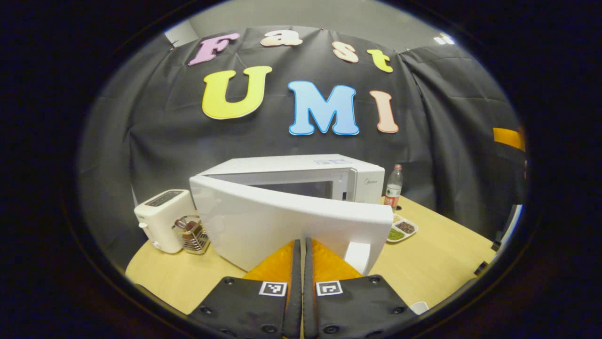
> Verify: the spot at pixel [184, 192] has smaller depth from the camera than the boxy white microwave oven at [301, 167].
No.
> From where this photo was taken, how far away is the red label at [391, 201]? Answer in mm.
537 millimetres.
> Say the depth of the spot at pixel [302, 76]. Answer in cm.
63.4 centimetres.
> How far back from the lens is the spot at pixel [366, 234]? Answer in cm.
12.1 centimetres.
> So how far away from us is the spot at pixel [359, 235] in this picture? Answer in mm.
124 millimetres.
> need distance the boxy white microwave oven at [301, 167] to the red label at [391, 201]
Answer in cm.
45.9 centimetres.
